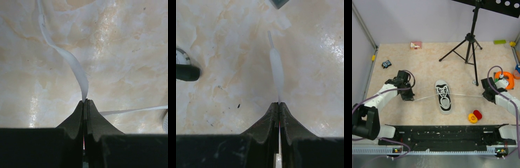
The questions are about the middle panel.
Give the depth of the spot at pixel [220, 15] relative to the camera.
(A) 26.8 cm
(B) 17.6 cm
(B) 17.6 cm
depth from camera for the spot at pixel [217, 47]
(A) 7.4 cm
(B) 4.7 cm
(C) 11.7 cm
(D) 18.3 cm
(D) 18.3 cm
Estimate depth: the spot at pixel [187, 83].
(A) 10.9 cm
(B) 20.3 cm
(B) 20.3 cm
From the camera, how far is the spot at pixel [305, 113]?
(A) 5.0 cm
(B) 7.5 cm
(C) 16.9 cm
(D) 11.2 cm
(C) 16.9 cm
